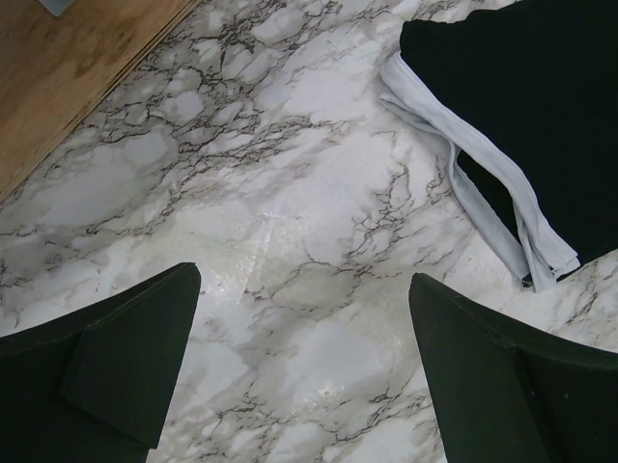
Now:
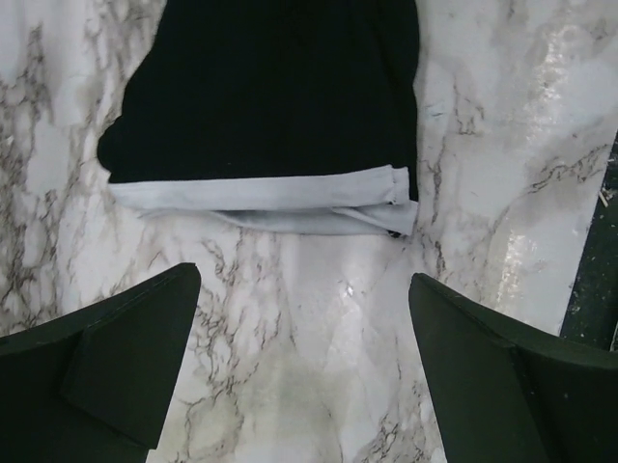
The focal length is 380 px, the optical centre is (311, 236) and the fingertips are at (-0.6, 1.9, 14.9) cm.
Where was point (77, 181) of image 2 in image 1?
[371, 20]
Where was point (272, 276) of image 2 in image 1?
[469, 223]
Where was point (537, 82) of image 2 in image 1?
out of view
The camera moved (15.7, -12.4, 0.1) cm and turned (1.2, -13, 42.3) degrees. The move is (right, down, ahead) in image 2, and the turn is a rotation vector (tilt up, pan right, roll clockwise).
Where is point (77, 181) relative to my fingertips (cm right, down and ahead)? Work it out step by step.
Match in image 1: (371, 20)
Lens distortion: small
Without the rotation = (371, 20) rotated by (-1.2, 13, -42.3) degrees = (291, 13)
Shift in x = 291 - 77 = 214 px
Pixels from centre = 291 - 311 = -20 px
Depth = (focal length * move right - pixels from centre * move ahead) / shift = (380 * 15.7 - (-20) * 0.1) / 214 = (5966 - (-2)) / 214 = 5968 / 214 = 27.9 cm
Right of the camera ≈ -17.4 cm
Down from the camera ≈ -4.0 cm
Offset = (right, down, depth) - fingertips = (-17.4, -4.0, 27.9) - (-0.6, 1.9, 14.9) = (-16.8, -5.9, 13.0) cm
Is that point where the fingertips would close? no
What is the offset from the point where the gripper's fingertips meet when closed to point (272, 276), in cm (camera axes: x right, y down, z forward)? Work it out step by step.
Match in image 1: (469, 223)
Lens distortion: small
Without the rotation = (469, 223) rotated by (-1.2, 13, -42.3) degrees = (518, 82)
Shift in x = 518 - 272 = 246 px
Pixels from centre = 518 - 311 = 207 px
Depth = (focal length * move right - pixels from centre * move ahead) / shift = (380 * 15.7 - 207 * 0.1) / 246 = (5966 - 20.7) / 246 = 5945.3 / 246 = 24.2 cm
Right of the camera = (x - centre x) * depth / focal length = (272 - 311) * 24.2 / 380 = -2.5 cm
Down from the camera = (y - centre y) * depth / focal length = (276 - 236) * 24.2 / 380 = 2.5 cm
Offset = (right, down, depth) - fingertips = (-2.5, 2.5, 24.2) - (-0.6, 1.9, 14.9) = (-1.9, 0.6, 9.3) cm
Is that point where the fingertips would close? no
